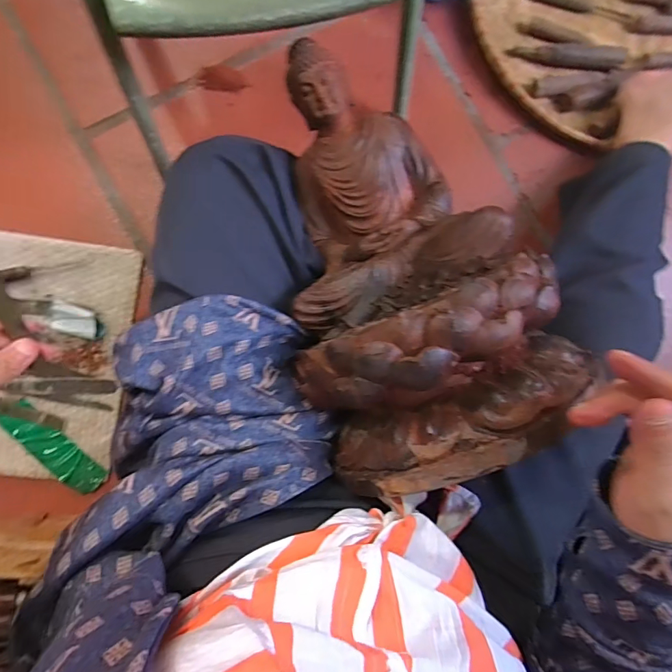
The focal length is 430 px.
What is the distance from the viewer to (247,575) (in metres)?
0.269

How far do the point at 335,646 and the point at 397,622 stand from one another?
6.4 centimetres

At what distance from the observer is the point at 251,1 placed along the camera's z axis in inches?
13.64

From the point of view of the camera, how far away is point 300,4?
35.3 cm

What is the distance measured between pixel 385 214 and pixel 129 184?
38.7 cm

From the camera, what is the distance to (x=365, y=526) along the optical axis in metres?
0.310

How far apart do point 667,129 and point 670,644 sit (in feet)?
1.859

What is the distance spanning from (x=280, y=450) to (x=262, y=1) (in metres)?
0.360

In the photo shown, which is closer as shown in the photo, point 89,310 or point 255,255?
point 255,255

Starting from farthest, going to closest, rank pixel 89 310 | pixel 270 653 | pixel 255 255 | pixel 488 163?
pixel 488 163
pixel 89 310
pixel 255 255
pixel 270 653

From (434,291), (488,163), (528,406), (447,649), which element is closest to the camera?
(447,649)

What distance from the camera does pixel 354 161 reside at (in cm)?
39.5

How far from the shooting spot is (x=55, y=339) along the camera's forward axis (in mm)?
559

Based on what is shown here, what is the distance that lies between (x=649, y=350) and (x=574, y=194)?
241 mm

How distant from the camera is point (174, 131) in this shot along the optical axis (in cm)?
58.7

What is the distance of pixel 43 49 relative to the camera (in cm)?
57.7

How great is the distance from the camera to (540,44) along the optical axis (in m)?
0.610

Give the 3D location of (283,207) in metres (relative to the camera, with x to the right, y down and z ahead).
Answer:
(-0.050, -0.122, 0.412)

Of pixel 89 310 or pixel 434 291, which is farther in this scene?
pixel 89 310

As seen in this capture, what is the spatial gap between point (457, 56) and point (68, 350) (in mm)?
678

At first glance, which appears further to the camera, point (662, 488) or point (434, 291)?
point (434, 291)

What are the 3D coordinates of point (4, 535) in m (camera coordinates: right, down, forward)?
(-0.370, 0.222, 0.481)

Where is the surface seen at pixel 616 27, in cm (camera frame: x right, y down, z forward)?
(41.1, -45.2, 63.3)
